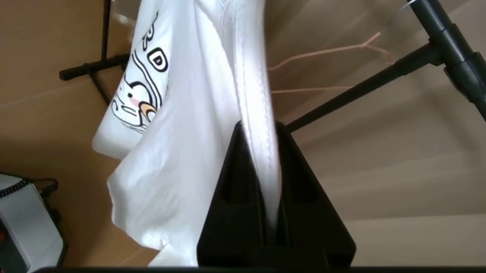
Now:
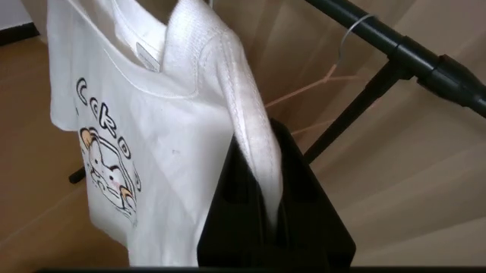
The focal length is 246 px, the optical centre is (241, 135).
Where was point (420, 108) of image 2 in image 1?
[422, 107]
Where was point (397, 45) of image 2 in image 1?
[443, 30]
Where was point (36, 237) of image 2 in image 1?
[14, 120]
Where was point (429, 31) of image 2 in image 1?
[464, 36]
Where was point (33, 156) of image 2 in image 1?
[24, 38]
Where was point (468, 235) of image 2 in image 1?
[410, 227]
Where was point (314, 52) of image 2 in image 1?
[349, 23]
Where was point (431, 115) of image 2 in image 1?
[428, 116]
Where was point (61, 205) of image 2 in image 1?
[46, 97]
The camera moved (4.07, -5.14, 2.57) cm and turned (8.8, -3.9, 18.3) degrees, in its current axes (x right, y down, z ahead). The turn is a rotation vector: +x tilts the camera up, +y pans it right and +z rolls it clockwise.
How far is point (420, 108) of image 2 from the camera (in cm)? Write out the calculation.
Match in image 1: (422, 107)
Lens distortion: small
With the camera's turn undone = (422, 107) rotated by (-8.8, 3.9, -18.3) degrees = (431, 84)
Shift in y = 84 - 108 = -24 px
Pixels from centre = 84 - 135 = -51 px
Depth = (focal length * move down - pixels from centre * move ahead) / shift = (246 * (-5.14) - (-51) * 2.57) / (-24) = (-1264.44 - (-131.07)) / (-24) = -1133.37 / (-24) = 47.2 cm
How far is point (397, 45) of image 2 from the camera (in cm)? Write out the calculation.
Match in image 1: (443, 30)
Lens distortion: small
With the camera's turn undone = (443, 30) rotated by (-8.8, 3.9, -18.3) degrees = (419, 9)
Shift in y = 9 - 45 = -36 px
Pixels from centre = 9 - 135 = -126 px
Depth = (focal length * move down - pixels from centre * move ahead) / shift = (246 * (-5.14) - (-126) * 2.57) / (-36) = (-1264.44 - (-323.82)) / (-36) = -940.62 / (-36) = 26.1 cm
